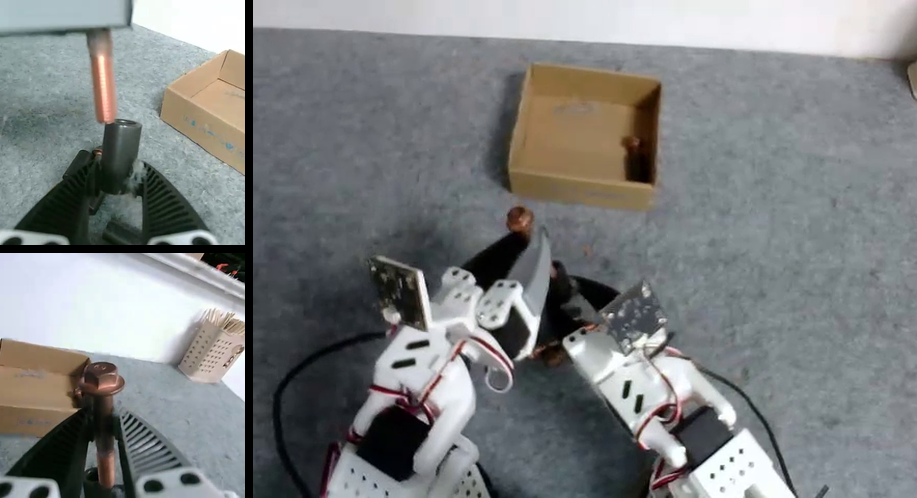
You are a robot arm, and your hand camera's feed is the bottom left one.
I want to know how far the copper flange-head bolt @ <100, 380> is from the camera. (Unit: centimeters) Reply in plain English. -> The depth of the copper flange-head bolt @ <100, 380> is 11.2 cm.
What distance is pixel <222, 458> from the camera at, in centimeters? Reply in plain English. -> Pixel <222, 458> has a depth from the camera of 42.5 cm.
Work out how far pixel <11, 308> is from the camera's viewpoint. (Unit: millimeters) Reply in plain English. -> The distance from the camera to pixel <11, 308> is 424 mm.
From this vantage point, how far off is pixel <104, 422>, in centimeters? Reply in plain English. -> Looking through the camera, pixel <104, 422> is about 12.0 cm away.
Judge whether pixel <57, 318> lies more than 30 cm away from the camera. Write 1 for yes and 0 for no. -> 1
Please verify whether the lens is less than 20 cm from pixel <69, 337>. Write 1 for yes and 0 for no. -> 0
